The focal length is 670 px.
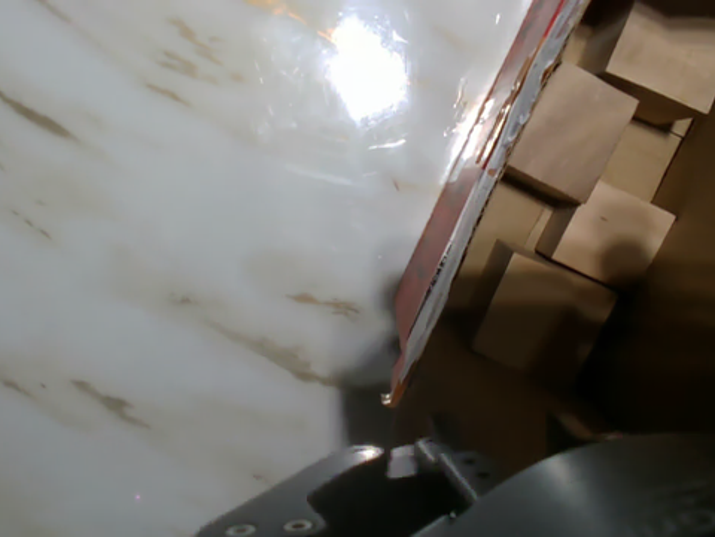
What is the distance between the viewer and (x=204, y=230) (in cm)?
41.7

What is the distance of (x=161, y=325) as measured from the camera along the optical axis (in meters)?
0.427

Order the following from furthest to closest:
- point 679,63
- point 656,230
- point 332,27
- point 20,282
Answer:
point 20,282, point 332,27, point 656,230, point 679,63

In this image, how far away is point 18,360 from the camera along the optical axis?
43.3cm

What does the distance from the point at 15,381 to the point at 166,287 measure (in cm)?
11.3

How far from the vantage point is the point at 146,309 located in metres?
0.426

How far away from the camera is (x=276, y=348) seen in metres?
0.428

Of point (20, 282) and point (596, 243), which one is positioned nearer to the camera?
point (596, 243)

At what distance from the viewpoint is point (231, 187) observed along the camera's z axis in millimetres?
413

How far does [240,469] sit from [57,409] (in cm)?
12.1

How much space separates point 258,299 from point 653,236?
234 millimetres

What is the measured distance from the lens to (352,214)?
414 mm

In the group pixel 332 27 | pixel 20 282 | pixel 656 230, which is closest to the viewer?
pixel 656 230

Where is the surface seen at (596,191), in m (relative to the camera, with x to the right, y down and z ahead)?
(0.128, -0.041, 0.356)

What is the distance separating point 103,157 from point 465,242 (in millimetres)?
274

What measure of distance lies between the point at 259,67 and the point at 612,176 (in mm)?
221

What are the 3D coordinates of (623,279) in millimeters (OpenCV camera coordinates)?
(146, 6, 365)

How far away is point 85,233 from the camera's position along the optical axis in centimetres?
41.9

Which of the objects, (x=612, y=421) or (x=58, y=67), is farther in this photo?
(x=58, y=67)

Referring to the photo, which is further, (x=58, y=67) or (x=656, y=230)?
(x=58, y=67)

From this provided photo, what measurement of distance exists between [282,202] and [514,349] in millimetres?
165

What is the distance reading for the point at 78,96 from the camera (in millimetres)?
407

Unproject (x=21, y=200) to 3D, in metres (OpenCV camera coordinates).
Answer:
(-0.202, -0.041, 0.417)
